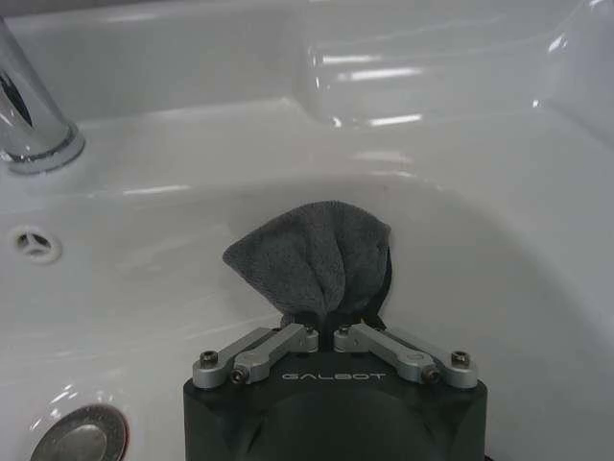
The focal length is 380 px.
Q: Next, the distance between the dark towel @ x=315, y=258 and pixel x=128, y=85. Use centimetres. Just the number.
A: 18.4
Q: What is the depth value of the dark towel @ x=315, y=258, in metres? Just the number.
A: 0.180
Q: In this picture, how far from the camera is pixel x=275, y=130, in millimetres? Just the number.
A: 252
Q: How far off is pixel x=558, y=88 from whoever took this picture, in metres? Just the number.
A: 0.247
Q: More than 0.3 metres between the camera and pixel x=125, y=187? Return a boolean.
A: False
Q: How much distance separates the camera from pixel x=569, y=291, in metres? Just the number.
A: 0.146
